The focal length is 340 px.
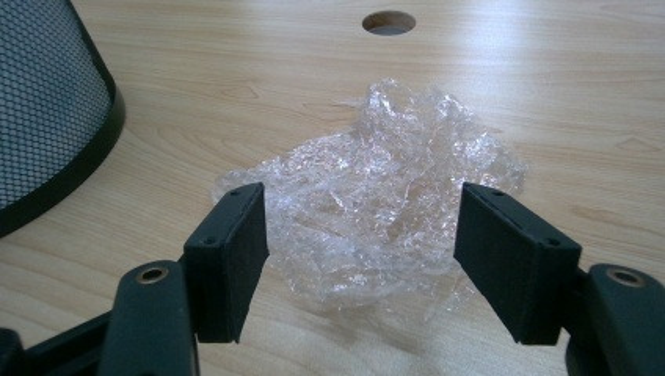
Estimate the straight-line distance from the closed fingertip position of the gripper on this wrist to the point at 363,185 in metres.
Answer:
0.074

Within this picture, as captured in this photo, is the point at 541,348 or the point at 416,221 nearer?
the point at 541,348

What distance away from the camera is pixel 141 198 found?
0.664 ft

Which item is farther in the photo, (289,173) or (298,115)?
(298,115)

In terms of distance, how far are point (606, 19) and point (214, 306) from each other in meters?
0.374

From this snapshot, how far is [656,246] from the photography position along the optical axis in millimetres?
156

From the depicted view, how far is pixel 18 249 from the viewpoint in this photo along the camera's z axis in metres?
0.186

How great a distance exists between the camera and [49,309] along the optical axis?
0.162 m

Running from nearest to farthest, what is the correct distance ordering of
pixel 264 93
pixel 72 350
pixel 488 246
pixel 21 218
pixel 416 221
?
pixel 72 350 → pixel 488 246 → pixel 416 221 → pixel 21 218 → pixel 264 93

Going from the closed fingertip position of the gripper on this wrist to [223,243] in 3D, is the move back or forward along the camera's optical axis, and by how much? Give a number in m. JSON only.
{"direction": "back", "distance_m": 0.043}

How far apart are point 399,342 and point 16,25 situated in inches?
9.45

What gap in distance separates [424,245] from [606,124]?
5.87 inches

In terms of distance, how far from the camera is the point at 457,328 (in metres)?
0.141

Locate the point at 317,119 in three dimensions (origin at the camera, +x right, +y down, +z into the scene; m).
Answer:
(-0.010, -0.046, 0.234)

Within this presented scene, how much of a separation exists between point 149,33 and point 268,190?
269mm

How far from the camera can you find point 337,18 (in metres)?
0.330

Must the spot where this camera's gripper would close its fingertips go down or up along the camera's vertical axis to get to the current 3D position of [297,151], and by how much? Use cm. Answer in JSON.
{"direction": "up", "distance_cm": 2.8}

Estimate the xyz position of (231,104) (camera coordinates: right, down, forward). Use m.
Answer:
(-0.075, -0.062, 0.255)

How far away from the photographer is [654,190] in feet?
0.576

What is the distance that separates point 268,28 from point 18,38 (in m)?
0.199

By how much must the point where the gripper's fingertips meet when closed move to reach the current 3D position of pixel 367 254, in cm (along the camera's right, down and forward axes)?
(0.8, 2.5, 4.9)

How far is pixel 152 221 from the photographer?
0.190 m

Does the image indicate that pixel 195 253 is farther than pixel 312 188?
No

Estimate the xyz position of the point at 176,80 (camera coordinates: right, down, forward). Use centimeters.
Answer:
(-12.9, -8.9, 28.2)

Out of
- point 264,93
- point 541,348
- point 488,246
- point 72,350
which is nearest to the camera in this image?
point 72,350

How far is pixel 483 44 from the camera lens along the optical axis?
27.8 centimetres

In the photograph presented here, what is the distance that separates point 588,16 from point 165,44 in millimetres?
383
